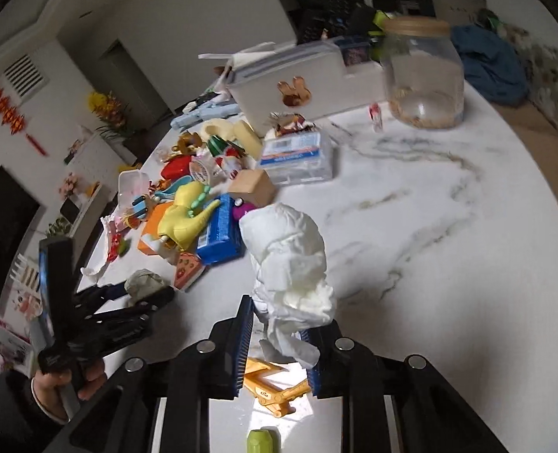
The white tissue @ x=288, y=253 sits 8.9 centimetres from the camera.
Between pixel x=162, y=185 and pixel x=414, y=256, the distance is 37.7 centimetres.
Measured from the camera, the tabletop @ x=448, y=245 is 16.6 centimetres away.
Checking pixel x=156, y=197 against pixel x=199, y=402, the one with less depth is pixel x=199, y=402.
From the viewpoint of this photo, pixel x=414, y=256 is 17.5 centimetres away.
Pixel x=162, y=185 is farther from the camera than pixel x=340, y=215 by 14.1 centimetres.
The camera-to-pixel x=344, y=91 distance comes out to 31.1 centimetres.
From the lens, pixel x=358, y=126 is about 30.2 centimetres away.
